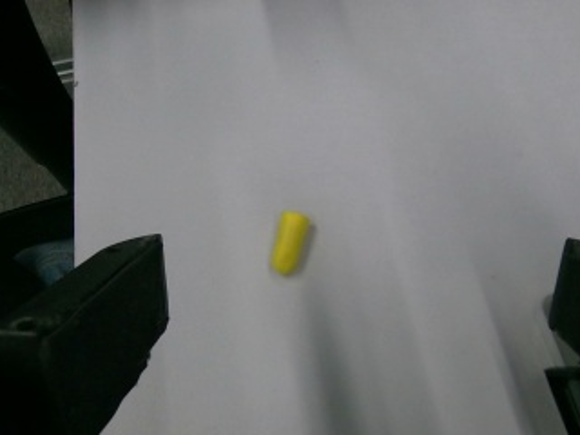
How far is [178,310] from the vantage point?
167mm

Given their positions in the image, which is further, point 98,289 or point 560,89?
point 560,89

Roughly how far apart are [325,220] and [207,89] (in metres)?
0.094

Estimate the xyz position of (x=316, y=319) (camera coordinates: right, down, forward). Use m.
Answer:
(0.011, 0.041, 0.158)

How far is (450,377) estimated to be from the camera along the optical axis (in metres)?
0.144

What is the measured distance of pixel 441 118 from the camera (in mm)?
182

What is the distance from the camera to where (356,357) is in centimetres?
15.1

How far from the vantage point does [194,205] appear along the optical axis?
0.600 feet

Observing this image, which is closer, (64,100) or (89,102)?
(89,102)

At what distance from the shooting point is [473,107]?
0.598ft

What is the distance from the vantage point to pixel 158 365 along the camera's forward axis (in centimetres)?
16.0

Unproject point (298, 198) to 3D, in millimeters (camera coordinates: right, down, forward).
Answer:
(4, -9, 177)

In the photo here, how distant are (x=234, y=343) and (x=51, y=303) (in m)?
0.103

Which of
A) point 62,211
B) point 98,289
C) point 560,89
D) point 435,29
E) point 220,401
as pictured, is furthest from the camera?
point 62,211

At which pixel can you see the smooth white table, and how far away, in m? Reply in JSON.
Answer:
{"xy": [443, 118], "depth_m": 0.182}

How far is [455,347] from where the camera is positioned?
0.483 feet

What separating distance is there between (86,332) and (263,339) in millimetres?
101

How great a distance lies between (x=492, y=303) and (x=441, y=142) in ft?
0.246
